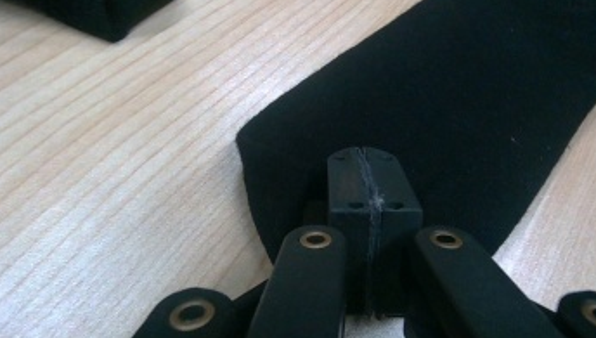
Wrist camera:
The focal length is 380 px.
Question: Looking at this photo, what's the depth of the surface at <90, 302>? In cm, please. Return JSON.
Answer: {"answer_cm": 9}

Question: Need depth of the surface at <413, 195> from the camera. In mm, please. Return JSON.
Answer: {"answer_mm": 78}

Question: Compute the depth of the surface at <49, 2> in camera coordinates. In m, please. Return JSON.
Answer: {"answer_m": 0.13}

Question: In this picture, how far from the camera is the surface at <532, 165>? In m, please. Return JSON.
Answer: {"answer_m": 0.11}

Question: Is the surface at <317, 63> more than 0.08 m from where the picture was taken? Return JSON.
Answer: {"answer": true}

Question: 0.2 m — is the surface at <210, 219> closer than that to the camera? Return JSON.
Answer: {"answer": true}

